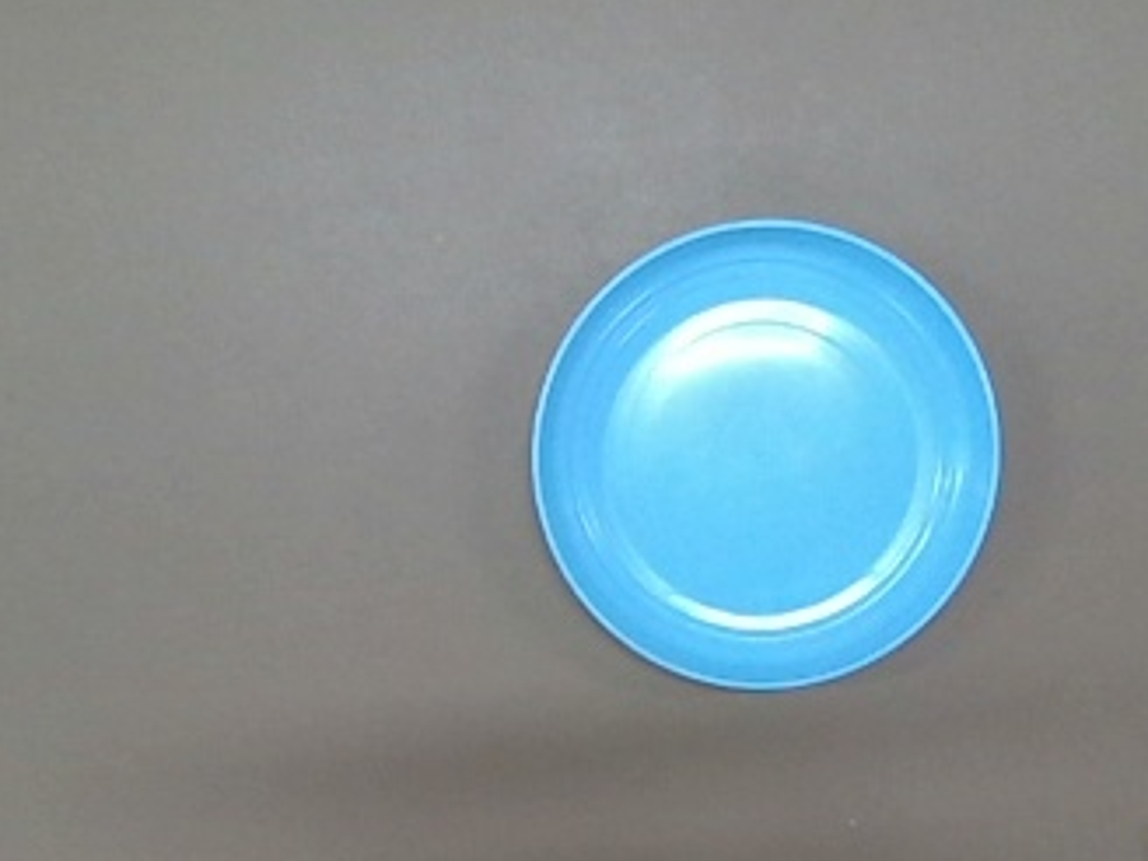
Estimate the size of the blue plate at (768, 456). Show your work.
Real span ~ 19.8 cm
Opposite edges: (600, 621), (934, 287)
Apparent span = sqrt((934 - 600)**2 + (621 - 287)**2) = 472 px
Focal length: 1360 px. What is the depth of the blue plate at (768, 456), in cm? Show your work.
Depth = focal length * real span / apparent span = 1360 * 19.8 / 472 = 57.1 cm
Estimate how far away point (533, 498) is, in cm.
60.1
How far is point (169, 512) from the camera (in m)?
0.599
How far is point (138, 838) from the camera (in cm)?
62.2
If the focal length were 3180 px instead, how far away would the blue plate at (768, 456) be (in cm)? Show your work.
Depth = focal length * real span / apparent span = 3180 * 19.8 / 472 = 133.4 cm
